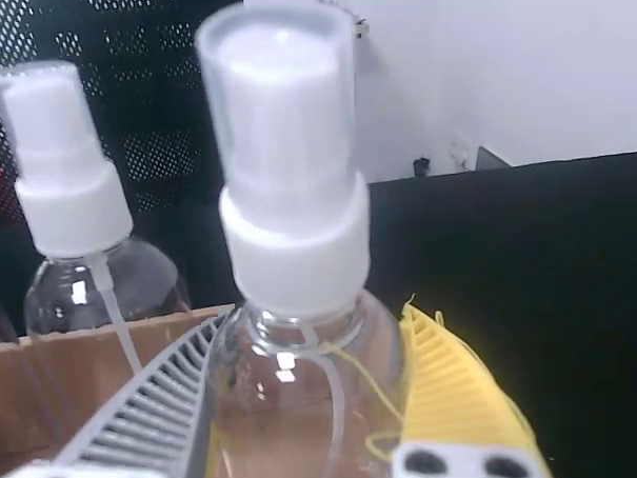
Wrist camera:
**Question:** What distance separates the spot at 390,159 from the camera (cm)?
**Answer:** 179.5 cm.

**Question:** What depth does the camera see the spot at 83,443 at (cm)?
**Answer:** 7.8 cm.

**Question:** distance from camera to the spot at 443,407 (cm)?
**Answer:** 9.2 cm.

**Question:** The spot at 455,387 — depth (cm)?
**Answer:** 9.5 cm.

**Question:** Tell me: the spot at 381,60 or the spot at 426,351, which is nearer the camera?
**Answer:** The spot at 426,351.

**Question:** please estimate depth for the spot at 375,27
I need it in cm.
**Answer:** 158.2 cm.

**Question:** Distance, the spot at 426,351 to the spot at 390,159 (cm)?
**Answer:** 173.7 cm.

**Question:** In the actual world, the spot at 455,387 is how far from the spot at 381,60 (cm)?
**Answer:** 166.9 cm.

